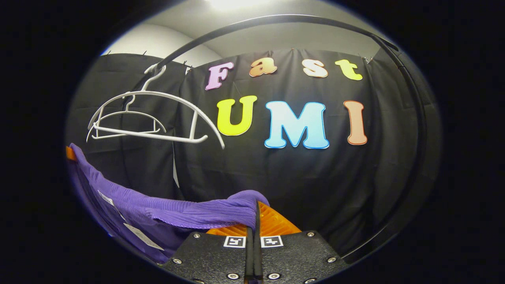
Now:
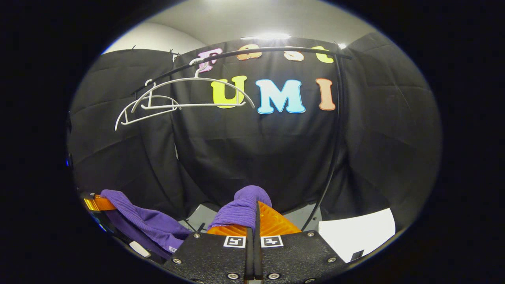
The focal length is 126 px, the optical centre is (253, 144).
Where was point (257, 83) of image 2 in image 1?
[268, 105]
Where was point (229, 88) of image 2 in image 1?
[236, 111]
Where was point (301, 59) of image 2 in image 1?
[325, 76]
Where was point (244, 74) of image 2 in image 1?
[255, 94]
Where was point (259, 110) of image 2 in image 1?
[267, 143]
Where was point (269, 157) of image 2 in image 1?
[272, 202]
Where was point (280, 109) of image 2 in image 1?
[295, 143]
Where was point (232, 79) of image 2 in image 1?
[241, 99]
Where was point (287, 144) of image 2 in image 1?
[299, 190]
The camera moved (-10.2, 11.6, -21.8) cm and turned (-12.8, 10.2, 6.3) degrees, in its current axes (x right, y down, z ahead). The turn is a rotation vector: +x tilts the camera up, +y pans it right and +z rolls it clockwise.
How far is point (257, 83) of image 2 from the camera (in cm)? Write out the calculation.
In image 1: (268, 105)
Lens distortion: too large to triangulate
Depth: about 90.3 cm
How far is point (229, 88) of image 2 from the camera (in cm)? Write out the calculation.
In image 1: (236, 111)
Lens distortion: too large to triangulate
Depth: about 98.9 cm
